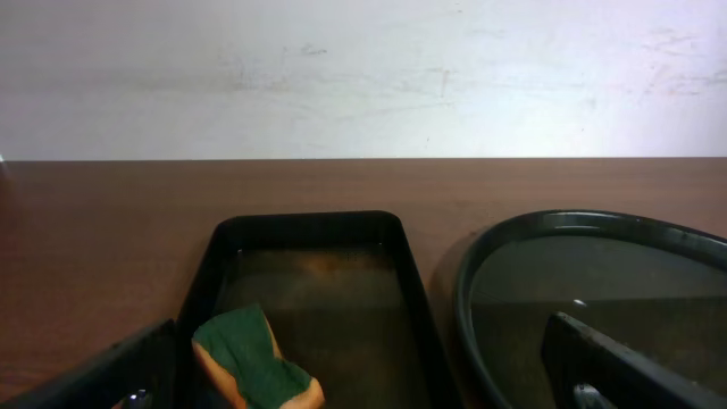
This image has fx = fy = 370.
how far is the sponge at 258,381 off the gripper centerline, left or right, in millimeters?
Something like 67 mm left.
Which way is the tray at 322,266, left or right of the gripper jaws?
My answer: left.
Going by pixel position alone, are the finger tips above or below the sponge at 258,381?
In the photo, the finger tips are above the sponge at 258,381.
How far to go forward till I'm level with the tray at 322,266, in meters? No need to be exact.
0.24 m from the fingertips.
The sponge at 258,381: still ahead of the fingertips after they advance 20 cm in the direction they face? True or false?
false
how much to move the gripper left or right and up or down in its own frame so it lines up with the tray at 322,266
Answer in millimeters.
Move the gripper 44 mm left and 150 mm down.
